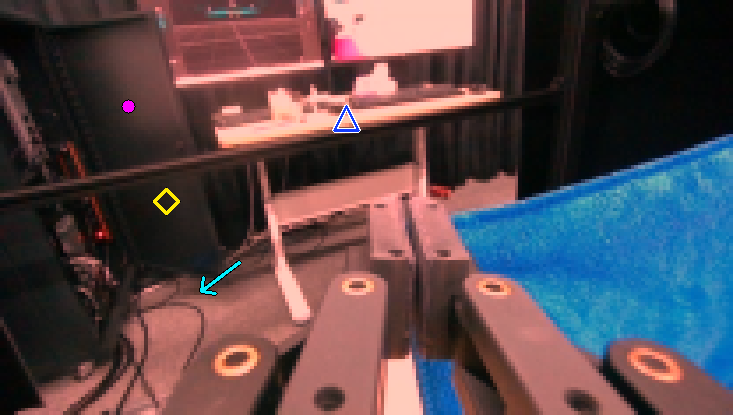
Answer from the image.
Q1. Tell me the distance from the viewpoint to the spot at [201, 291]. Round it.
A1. 1.7 m

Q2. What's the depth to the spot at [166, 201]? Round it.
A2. 1.5 m

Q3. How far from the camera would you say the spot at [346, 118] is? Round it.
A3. 1.2 m

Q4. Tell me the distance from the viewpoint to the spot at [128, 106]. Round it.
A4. 1.3 m

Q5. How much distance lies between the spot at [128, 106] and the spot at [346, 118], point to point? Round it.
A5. 0.8 m

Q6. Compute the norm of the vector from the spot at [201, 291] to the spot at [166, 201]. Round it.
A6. 0.5 m

